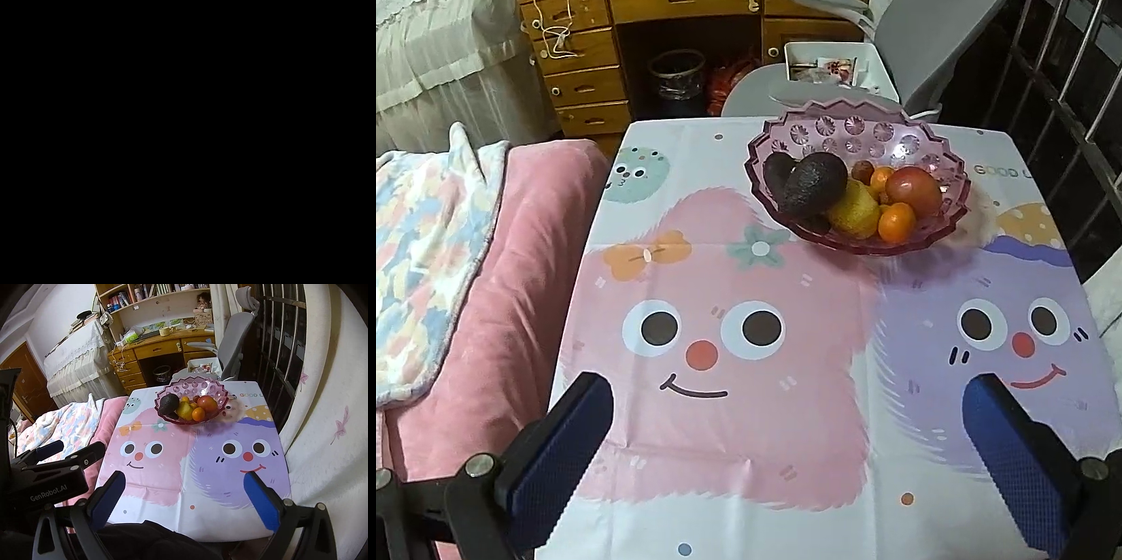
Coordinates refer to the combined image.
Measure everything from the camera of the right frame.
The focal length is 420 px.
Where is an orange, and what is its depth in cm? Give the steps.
Location: (896, 222)
Edges: (896, 203), (896, 244)
Apparent size = 244 - 203 = 41 px
Physical size ≈ 4.5 cm
Distance = focal length × physical size / apparent size = 420 × 4.5 / 41 = 46.1 cm
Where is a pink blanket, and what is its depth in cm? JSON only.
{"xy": [513, 273], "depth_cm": 63.6}
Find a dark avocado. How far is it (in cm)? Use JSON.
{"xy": [812, 185], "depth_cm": 41.5}
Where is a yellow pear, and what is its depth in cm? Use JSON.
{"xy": [854, 214], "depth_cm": 44.4}
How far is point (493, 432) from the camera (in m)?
0.496
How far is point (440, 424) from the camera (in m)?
0.458
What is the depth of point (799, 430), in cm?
38.5
